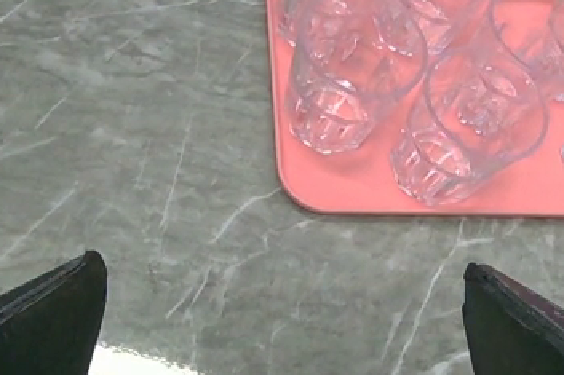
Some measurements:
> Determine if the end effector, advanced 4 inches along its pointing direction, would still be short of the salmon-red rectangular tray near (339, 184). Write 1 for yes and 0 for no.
1
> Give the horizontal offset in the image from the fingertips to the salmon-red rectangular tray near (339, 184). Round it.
Right: 1 inch
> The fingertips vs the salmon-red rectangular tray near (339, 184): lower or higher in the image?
Lower
